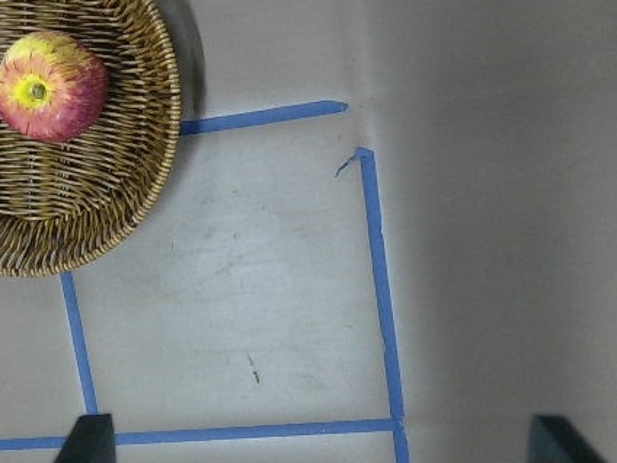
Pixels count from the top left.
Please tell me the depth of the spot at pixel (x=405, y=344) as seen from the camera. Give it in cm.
49.1 cm

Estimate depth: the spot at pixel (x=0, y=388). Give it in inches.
21.0 in

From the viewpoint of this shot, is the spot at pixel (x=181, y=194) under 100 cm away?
yep

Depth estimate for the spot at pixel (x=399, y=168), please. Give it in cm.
46.1 cm

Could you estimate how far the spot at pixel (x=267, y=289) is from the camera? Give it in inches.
19.3 in

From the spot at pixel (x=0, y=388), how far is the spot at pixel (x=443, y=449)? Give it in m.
0.347 m

